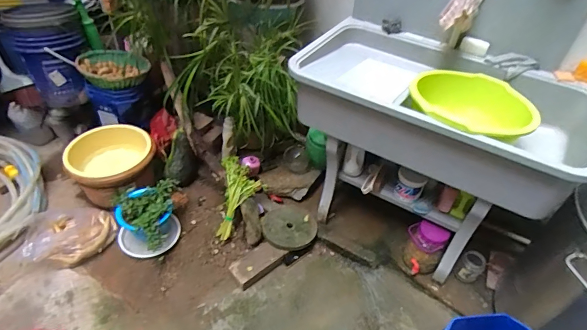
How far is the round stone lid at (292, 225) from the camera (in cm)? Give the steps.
Edge pixels: (261, 228), (318, 228)
Real size ~ 24.9 cm
Size in the image = 318 - 261 = 57 px
Focal length ~ 370 px
Depth = focal length * real size / size in the image = 370 * 24.9 / 57 = 161.6 cm
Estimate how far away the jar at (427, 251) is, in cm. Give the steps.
Edge pixels: (435, 224), (411, 275)
Real size ~ 22.7 cm
Size in the image = sqrt((435 - 411)**2 + (275 - 224)**2) = 56 px
Depth = focal length * real size / size in the image = 370 * 22.7 / 56 = 150.0 cm
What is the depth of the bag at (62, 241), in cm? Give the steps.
Edge pixels: (19, 248), (115, 236)
Real size ~ 40.3 cm
Size in the image = sqrt((115 - 19)**2 + (248 - 236)**2) = 97 px
Depth = focal length * real size / size in the image = 370 * 40.3 / 97 = 153.7 cm
